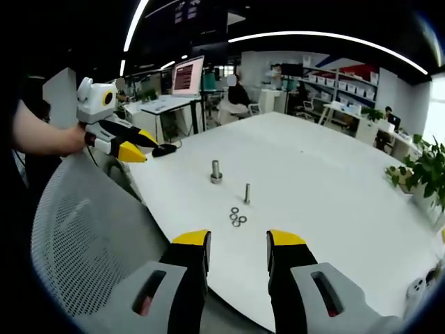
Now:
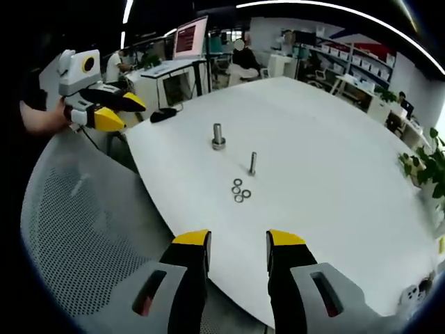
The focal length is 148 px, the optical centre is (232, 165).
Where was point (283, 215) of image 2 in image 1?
hidden
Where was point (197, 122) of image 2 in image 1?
[196, 159]
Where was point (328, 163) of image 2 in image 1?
[315, 188]
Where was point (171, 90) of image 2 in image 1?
[167, 125]
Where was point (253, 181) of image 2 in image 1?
[248, 209]
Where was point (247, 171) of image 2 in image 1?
[242, 201]
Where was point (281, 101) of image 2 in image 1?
[271, 136]
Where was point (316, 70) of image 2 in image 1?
[304, 101]
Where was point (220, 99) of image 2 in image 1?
[217, 138]
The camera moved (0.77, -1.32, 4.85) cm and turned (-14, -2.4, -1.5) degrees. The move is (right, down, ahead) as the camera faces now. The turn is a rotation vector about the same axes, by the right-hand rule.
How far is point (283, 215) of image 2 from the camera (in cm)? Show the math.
In image 1: hidden, so can't triangulate
Depth ≈ 24.5 cm
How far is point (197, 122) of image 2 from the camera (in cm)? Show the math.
In image 1: (196, 159)
Lens distortion: small
Without the rotation = (196, 159) rotated by (14, 2.4, 1.5) degrees = (202, 121)
Disparity in x = 202 - 197 = 5 px, too small to triangulate
Depth ≈ 46.3 cm
